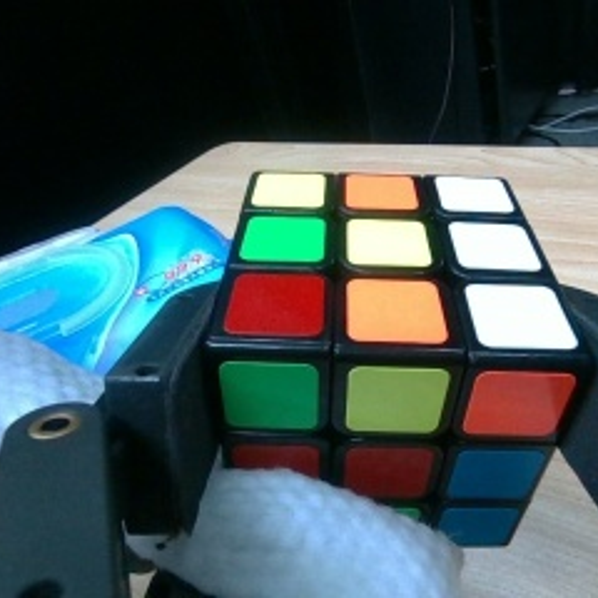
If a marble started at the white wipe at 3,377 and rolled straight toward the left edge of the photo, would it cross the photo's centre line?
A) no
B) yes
A) no
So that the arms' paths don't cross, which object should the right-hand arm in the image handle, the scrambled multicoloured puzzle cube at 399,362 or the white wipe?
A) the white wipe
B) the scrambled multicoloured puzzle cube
B) the scrambled multicoloured puzzle cube
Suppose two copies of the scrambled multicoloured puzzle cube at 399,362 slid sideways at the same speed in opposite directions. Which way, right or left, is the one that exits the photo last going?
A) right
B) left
B) left
